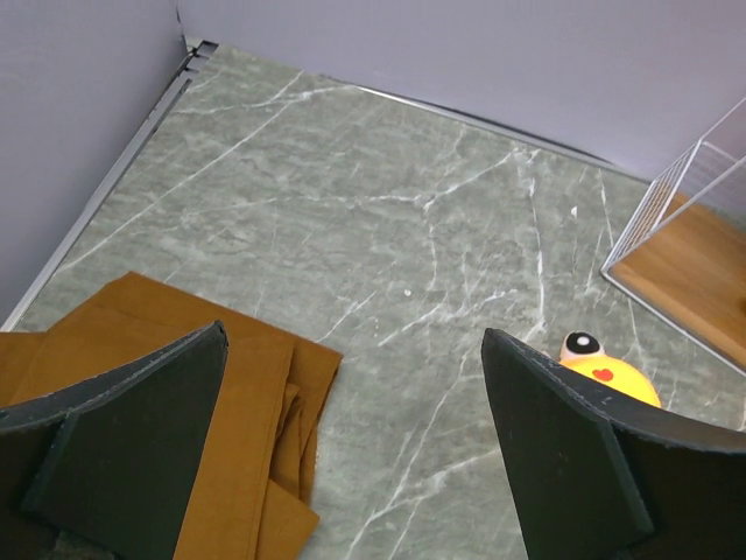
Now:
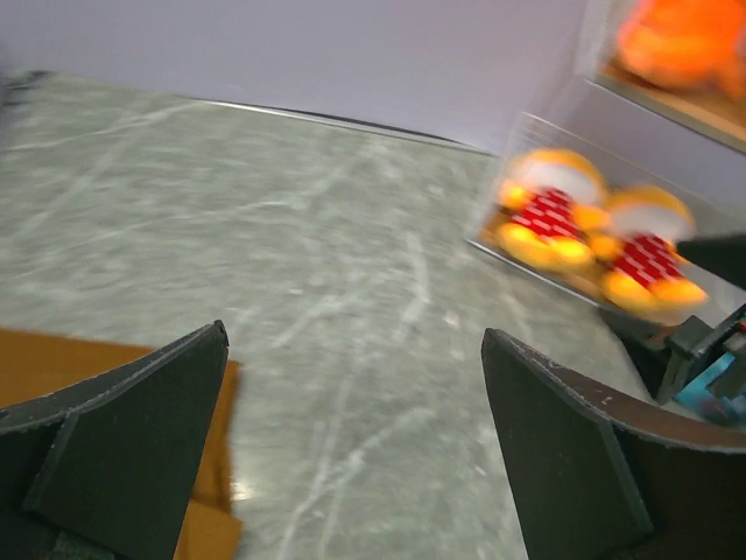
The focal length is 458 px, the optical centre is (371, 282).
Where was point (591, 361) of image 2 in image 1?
hidden
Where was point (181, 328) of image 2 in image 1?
[292, 307]
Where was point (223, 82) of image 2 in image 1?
[373, 69]
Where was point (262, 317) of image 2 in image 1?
[370, 313]
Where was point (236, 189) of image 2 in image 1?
[366, 178]
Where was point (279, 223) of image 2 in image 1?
[403, 219]
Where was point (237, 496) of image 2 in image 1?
[316, 487]
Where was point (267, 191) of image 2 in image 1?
[397, 185]
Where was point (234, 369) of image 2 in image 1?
[336, 360]
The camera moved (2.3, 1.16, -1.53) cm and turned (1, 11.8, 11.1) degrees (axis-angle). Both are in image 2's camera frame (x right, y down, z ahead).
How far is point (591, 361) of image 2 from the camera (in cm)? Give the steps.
Same point in image 1: hidden, so can't triangulate
Depth by eye ≈ 53.6 cm
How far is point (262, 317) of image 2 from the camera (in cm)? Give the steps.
Same point in image 1: (370, 313)
Lens distortion: small
Without the rotation = (370, 313) rotated by (-1, -11.8, -11.1) degrees = (282, 331)
Disparity in x = 282 - 262 = 20 px
Pixels from centre = 282 - 371 = -89 px
Depth = (focal length × move right - pixels from centre × move ahead) / disparity = (458 × 2.3 - (-89) × (-1.53)) / 20 = (1053.4 - 136.17) / 20 = 917.23 / 20 = 45.9 cm
